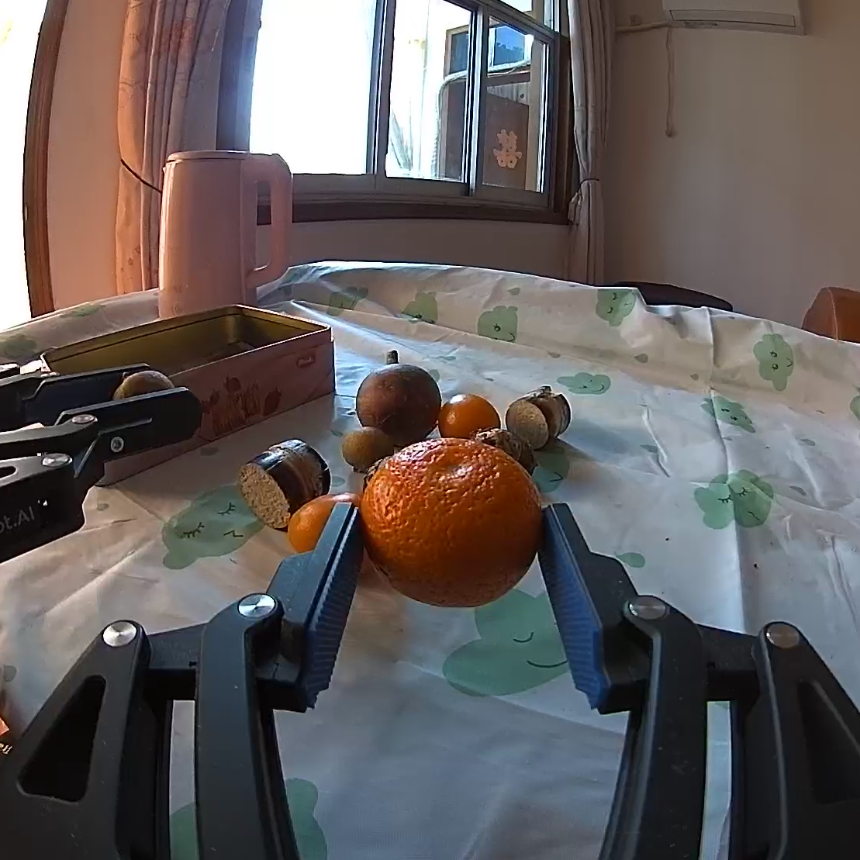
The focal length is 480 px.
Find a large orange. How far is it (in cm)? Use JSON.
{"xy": [448, 509], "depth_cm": 10.1}
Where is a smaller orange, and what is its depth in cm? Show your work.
Location: (465, 414)
Endpoints: (439, 415), (499, 415)
Span in the image = 499 − 439 = 60 px
True span ≈ 3.4 cm
Distance = focal length × true span ÷ span in the image = 480 × 3.4 ÷ 60 = 27.2 cm
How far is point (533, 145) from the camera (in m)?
2.197
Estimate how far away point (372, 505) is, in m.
0.107
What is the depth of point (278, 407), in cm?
31.1
